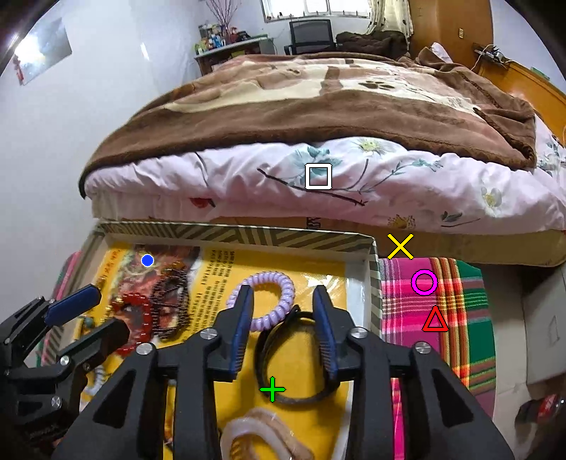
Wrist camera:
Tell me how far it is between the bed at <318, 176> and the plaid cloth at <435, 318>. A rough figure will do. Roughly 28 cm
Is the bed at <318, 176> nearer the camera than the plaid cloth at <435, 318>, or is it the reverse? The plaid cloth
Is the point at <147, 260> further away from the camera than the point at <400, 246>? No
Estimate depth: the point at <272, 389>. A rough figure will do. Roughly 12 cm
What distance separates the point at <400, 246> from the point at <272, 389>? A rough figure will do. Roughly 37 cm
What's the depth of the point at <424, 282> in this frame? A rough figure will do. Roughly 15 cm
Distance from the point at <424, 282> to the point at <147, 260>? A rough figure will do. Roughly 27 cm
